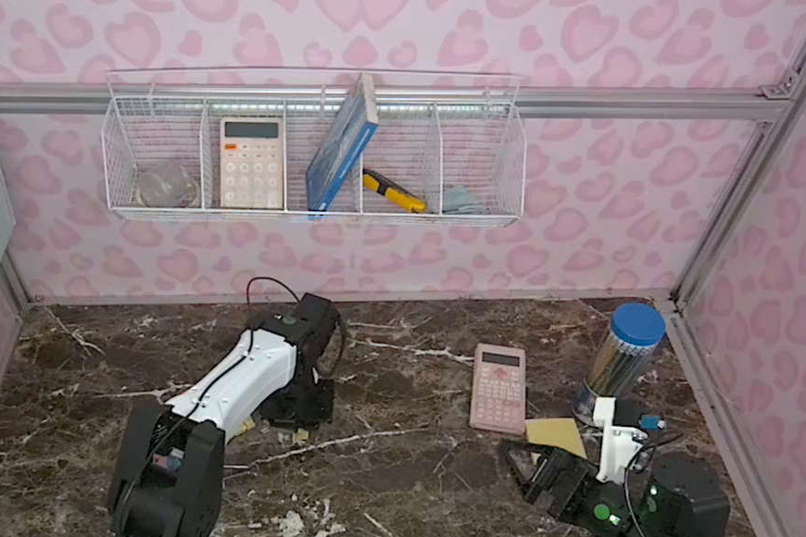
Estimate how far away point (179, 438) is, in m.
0.67
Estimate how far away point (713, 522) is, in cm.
60.1
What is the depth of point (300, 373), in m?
0.81
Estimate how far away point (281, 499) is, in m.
0.98
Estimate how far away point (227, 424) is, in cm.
65.4
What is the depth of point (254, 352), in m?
0.76
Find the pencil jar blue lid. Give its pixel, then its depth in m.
(631, 323), 0.923 m
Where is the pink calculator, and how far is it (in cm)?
(497, 369), 111.2 cm
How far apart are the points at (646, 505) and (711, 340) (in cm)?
70.2
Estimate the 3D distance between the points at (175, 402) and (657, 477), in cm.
44.8
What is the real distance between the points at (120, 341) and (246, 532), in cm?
42.5
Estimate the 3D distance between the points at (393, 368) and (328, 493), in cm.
25.3
